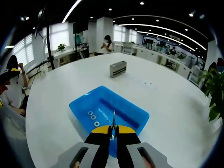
- How far does the camera sit from the table at [168, 105]? A rough figure will do.
- About 0.24 m
- How far does the camera sit from the surface at [154, 93]? A rough figure will do.
- About 0.29 m
- How far does the camera sit from the container at [122, 112]? A rough figure will do.
- About 0.20 m
- How far does the camera sit from the surface at [71, 38]? A rough figure will do.
- About 2.95 m
- How far does the camera sit from the surface at [145, 130]? A rough figure will do.
- About 0.17 m
- How far does the camera sit from the surface at [92, 132]? A rough figure will do.
- About 0.07 m
- Let me know whether the surface at [102, 115] is farther from the camera than 0.1 m. Write 1 for yes and 0 for no.
- 1
